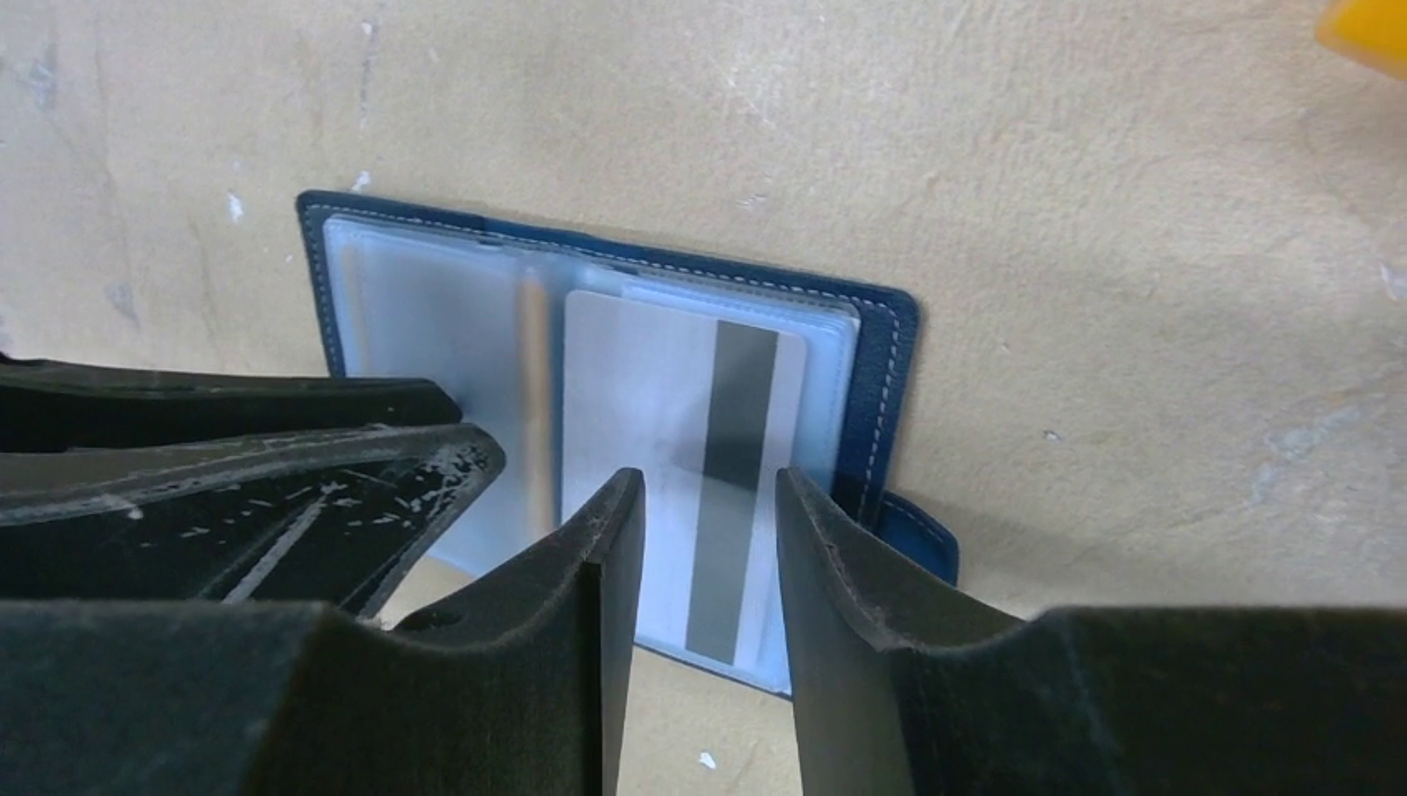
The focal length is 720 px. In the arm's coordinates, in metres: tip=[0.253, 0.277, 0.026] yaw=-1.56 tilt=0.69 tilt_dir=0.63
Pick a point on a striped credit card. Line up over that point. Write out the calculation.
Striped credit card: pixel (664, 415)
Spot straight below the gripper: (733, 461)
Gap right in the image ≈ -0.017 m
Gap up in the image ≈ 0.008 m
Image right, in the arm's axes = (cos(yaw), sin(yaw)) = (cos(-1.56), sin(-1.56)) = (0.011, -1.000)
Image up, in the arm's axes = (-sin(yaw), cos(yaw)) = (1.000, 0.011)
Move = gap right · image right + gap up · image up = -0.017 · (0.011, -1.000) + 0.008 · (1.000, 0.011) = (0.008, 0.017) m
New position = tip + move = (0.253, 0.277) + (0.008, 0.017) = (0.261, 0.294) m
Distance to move = √(0.008² + 0.017²) = 0.019 m
Lined up before moving (within 0.02 m)? 0.019 < 0.02, so yes
